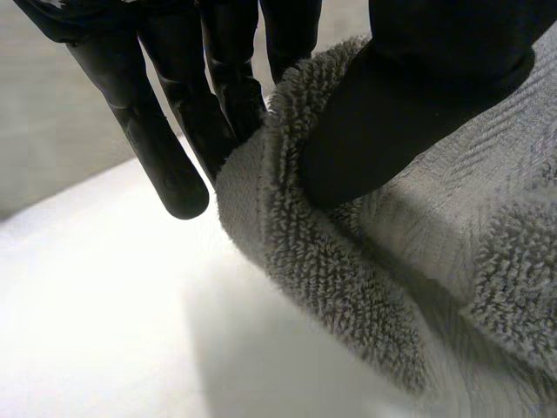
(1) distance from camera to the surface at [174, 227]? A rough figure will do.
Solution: 41 cm, roughly.
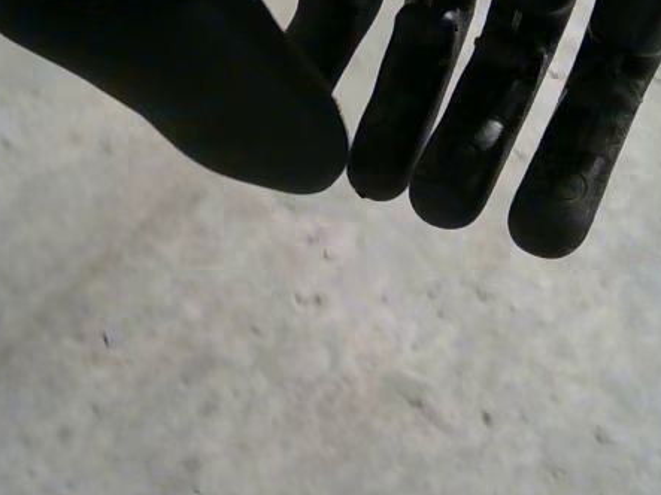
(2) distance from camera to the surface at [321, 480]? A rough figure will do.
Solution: 49 cm, roughly.
